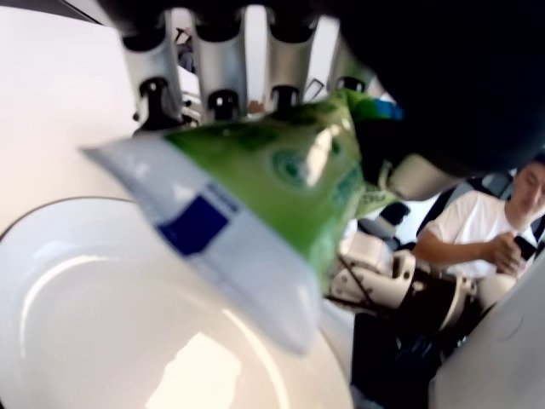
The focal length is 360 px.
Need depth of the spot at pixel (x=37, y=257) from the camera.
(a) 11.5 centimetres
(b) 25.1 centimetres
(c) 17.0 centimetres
(a)
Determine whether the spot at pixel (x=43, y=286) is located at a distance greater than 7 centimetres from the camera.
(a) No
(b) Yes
(b)
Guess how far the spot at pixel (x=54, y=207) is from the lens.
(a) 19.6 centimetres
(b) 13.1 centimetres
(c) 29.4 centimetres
(b)
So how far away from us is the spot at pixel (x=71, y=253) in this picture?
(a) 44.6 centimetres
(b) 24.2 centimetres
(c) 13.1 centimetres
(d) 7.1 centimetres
(c)
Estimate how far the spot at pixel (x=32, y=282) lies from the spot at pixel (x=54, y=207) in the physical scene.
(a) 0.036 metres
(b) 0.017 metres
(a)
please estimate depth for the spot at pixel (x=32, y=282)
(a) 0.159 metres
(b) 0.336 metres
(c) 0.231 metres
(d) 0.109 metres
(d)
